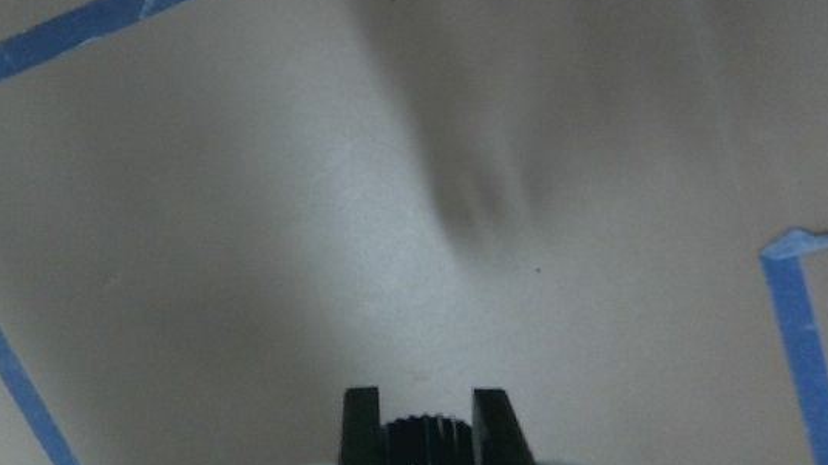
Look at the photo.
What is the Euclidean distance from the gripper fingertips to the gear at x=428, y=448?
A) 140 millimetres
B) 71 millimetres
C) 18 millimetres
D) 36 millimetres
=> C
